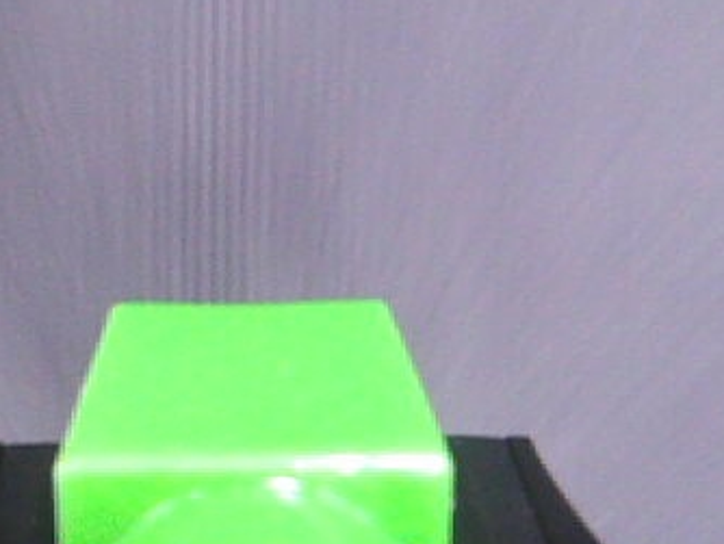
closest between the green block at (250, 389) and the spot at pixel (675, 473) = the green block at (250, 389)
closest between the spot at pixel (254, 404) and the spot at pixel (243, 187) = the spot at pixel (254, 404)
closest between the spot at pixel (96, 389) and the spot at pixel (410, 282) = the spot at pixel (96, 389)
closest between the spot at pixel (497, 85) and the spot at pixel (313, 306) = the spot at pixel (313, 306)
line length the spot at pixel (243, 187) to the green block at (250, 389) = 9.6 cm
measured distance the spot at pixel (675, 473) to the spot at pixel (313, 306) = 10.6 cm
